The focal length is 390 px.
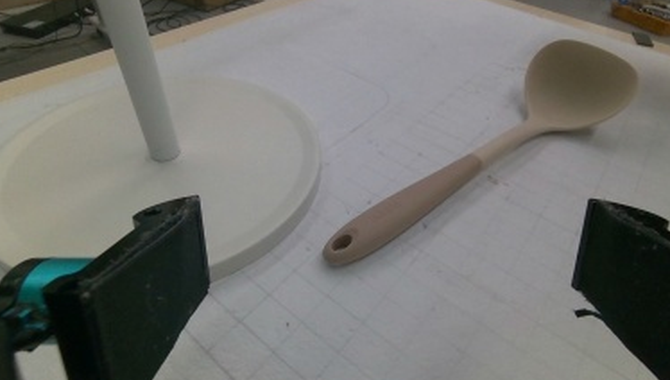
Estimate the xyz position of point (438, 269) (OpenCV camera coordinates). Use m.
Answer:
(0.060, 0.046, 0.223)

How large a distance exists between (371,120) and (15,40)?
205.9 centimetres

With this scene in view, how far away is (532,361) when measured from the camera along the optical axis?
0.19 metres

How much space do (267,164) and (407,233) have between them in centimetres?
10.4

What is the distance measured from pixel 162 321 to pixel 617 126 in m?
0.41

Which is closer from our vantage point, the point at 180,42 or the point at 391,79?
the point at 391,79

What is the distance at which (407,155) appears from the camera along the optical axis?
299mm

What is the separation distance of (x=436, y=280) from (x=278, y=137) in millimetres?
151

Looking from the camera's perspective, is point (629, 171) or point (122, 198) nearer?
point (122, 198)

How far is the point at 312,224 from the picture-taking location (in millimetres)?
243

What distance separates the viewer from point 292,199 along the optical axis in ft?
0.80

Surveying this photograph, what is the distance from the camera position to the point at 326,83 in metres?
0.37

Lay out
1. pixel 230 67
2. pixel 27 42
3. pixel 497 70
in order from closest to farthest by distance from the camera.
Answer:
pixel 230 67, pixel 497 70, pixel 27 42

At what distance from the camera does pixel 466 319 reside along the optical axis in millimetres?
200

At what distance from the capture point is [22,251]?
0.21m

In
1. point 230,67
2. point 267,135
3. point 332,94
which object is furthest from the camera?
point 230,67

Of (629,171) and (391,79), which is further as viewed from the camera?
(391,79)

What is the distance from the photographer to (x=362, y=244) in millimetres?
219

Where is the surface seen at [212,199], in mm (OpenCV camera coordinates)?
(-74, 6, 240)

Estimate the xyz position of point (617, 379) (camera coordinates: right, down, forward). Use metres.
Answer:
(0.137, 0.092, 0.181)

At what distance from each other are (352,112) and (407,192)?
0.393 feet

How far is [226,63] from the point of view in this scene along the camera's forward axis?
0.39 m

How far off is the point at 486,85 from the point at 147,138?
313 millimetres
